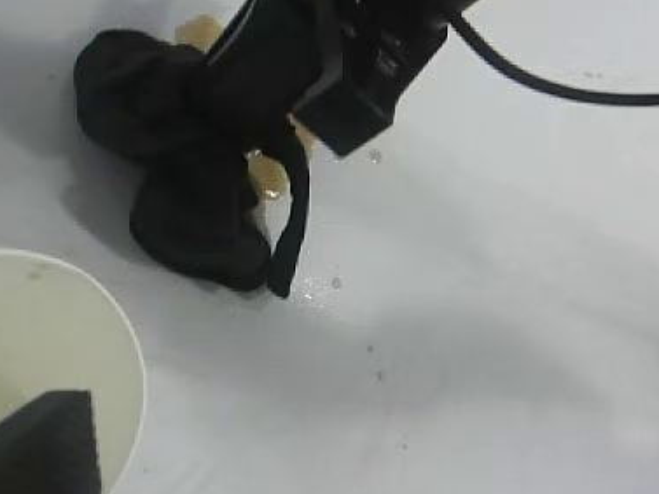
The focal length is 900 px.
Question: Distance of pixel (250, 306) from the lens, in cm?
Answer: The depth is 35.7 centimetres.

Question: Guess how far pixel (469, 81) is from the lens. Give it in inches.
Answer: Estimated at 18.4 inches.

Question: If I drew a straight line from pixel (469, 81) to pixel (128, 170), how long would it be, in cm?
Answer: Around 19.9 centimetres, point to point.

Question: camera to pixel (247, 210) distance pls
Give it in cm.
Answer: Its depth is about 35.5 centimetres.

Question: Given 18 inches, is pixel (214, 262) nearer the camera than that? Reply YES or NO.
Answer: YES

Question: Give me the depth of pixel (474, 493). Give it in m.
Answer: Around 0.383 metres.

